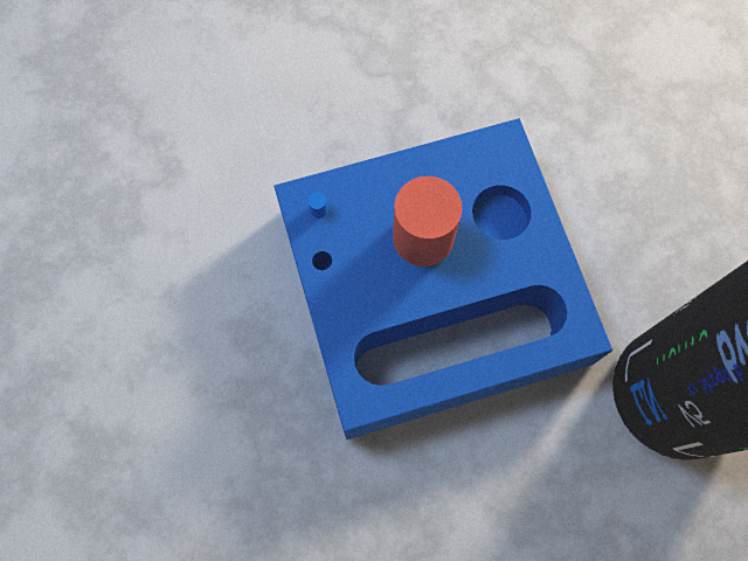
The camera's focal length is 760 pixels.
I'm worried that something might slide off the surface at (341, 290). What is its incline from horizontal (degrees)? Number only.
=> 0
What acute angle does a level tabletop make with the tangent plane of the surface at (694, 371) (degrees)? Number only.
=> 90
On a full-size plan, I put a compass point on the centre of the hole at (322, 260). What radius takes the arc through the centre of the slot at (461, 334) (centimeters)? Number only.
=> 6
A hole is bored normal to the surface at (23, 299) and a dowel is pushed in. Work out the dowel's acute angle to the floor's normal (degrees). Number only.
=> 0
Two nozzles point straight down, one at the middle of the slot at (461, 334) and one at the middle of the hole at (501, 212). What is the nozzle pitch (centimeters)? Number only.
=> 5
